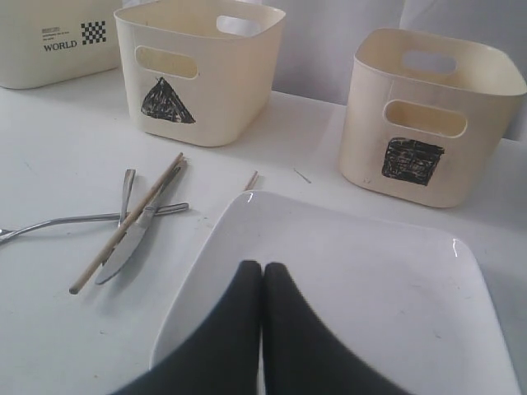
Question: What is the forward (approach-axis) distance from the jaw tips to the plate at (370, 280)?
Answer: 206mm

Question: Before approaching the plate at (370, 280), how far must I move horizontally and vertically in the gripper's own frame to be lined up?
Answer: right by 98mm; down by 138mm

